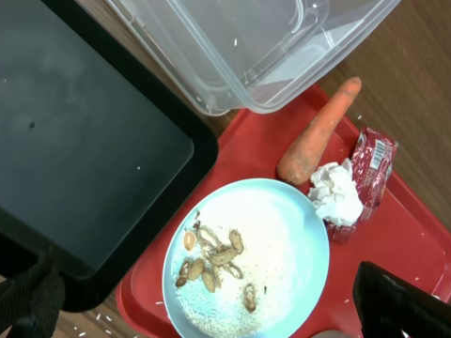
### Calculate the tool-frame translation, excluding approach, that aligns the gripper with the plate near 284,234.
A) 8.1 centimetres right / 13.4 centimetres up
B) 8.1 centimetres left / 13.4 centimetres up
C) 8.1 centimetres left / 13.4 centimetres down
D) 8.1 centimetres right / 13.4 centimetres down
D

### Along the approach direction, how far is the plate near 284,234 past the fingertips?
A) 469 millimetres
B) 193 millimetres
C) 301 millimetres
B

